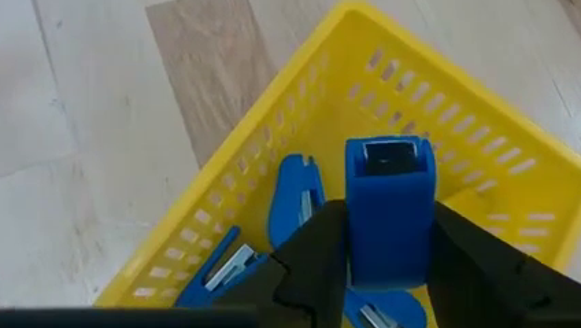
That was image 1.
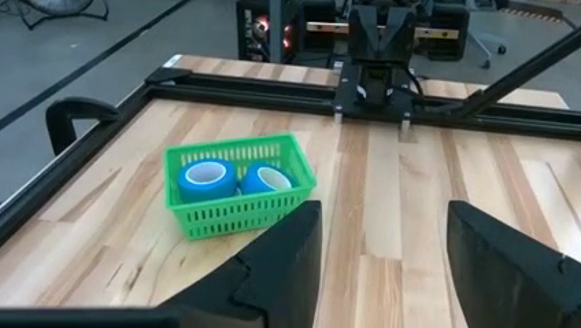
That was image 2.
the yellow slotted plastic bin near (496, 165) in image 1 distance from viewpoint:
0.169 m
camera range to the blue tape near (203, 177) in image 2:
0.506 m
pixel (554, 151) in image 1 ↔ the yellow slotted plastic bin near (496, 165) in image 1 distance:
0.026 m
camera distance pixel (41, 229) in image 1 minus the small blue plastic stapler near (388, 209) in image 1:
0.097 m
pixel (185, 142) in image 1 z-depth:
0.196 m
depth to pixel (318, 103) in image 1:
0.190 m
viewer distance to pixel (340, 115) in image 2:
0.693 m
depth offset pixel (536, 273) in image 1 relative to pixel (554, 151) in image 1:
-0.081 m
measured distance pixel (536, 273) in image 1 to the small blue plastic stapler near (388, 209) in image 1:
0.031 m
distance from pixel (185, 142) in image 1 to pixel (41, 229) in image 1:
0.063 m
